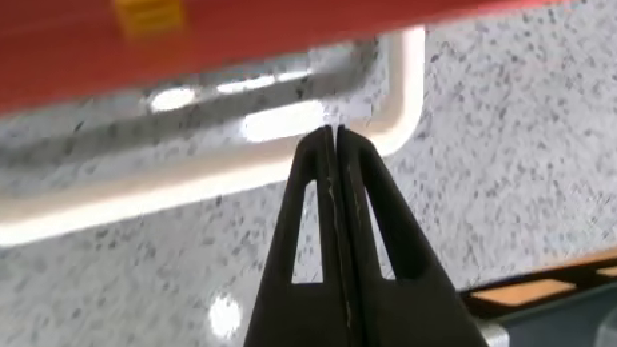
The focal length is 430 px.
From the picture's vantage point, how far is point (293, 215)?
0.313 feet

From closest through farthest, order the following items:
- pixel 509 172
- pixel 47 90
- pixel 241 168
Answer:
pixel 47 90 < pixel 241 168 < pixel 509 172

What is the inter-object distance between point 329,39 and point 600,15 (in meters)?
0.152

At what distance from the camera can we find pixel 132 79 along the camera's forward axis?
0.269 ft

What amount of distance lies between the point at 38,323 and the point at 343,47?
0.178m

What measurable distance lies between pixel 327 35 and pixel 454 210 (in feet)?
0.501

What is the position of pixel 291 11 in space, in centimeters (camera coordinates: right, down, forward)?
(-0.4, -4.0, 10.6)

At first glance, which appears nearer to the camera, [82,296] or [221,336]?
[82,296]

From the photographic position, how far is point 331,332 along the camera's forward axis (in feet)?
0.227

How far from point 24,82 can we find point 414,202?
164 millimetres

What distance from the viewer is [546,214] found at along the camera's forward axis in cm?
23.4

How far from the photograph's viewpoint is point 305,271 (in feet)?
0.693

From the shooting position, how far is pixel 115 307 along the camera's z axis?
0.642 feet

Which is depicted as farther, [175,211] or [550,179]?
[550,179]

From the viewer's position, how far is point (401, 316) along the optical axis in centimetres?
7.1

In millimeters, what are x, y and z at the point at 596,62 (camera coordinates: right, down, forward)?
(126, -49, 190)

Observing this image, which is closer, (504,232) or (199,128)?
(199,128)

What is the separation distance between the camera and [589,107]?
7.95 inches

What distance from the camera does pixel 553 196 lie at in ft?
0.746

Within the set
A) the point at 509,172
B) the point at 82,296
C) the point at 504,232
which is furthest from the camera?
the point at 504,232

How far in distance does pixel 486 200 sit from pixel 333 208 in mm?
151

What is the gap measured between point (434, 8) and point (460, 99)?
99 millimetres

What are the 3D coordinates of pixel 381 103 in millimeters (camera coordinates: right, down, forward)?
(29, -28, 174)
